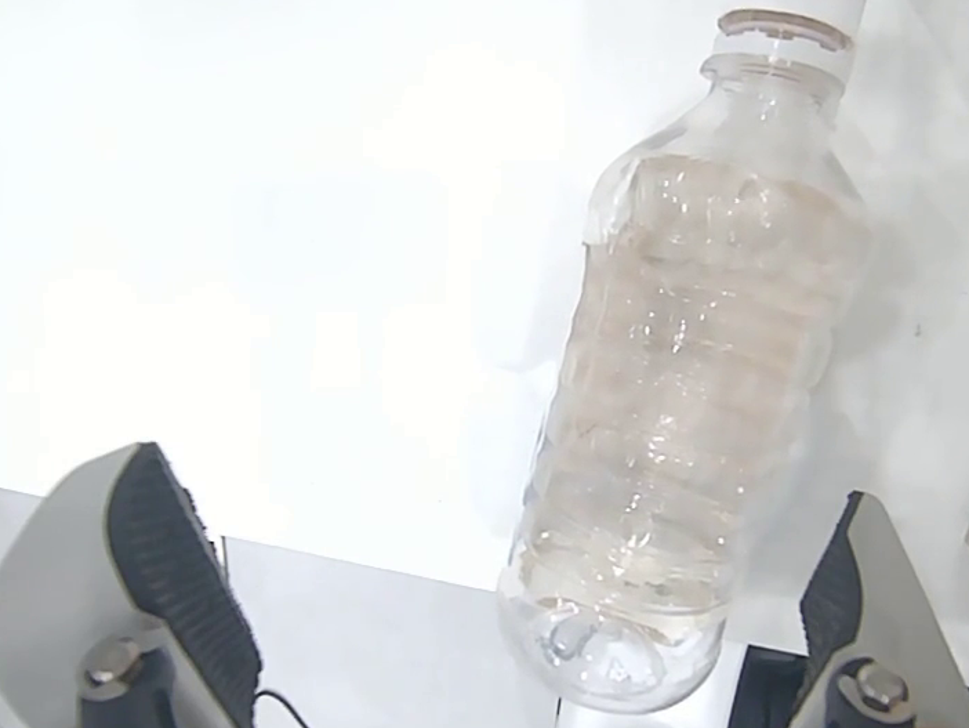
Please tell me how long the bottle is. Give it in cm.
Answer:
From one end to the other, the bottle is roughly 16.8 cm.
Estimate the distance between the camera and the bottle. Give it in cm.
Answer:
The range from the camera to the bottle is 13.8 cm.
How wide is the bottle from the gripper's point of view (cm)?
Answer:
The width across the bottle works out to 6.1 cm.
